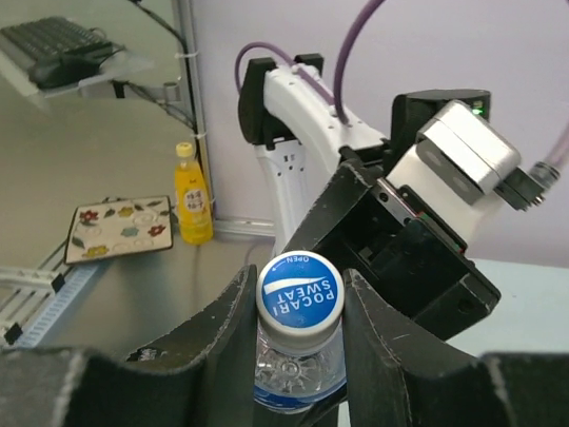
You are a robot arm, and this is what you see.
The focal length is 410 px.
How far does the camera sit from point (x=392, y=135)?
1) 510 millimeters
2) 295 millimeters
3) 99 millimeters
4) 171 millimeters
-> 2
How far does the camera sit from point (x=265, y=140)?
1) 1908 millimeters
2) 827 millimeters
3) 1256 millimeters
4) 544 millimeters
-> 4
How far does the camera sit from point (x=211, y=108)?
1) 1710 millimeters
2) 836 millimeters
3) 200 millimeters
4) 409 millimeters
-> 2
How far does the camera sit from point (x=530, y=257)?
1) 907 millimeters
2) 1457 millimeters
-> 1
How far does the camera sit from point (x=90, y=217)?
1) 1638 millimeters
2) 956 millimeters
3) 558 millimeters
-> 2
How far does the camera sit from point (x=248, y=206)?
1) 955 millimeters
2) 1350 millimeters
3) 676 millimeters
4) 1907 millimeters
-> 1
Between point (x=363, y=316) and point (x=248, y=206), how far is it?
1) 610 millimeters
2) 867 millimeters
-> 2
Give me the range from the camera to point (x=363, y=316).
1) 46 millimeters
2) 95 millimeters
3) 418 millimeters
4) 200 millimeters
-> 2
